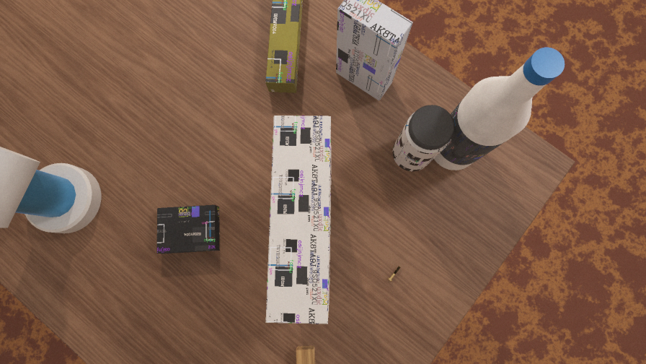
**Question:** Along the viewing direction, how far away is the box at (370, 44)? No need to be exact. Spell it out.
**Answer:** Fifty-five centimetres

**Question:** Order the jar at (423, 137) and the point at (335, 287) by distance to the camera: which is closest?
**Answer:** The jar at (423, 137)

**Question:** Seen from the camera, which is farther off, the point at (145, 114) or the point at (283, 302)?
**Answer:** The point at (145, 114)

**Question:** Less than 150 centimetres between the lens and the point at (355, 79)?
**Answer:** Yes

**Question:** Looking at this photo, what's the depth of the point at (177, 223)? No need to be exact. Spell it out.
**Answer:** Sixty-four centimetres

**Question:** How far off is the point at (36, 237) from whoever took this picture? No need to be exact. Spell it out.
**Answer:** Sixty-seven centimetres

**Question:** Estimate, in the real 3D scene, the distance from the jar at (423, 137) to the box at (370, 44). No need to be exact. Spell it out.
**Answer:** Fourteen centimetres

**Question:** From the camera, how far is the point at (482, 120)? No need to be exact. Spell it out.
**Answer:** Forty-eight centimetres

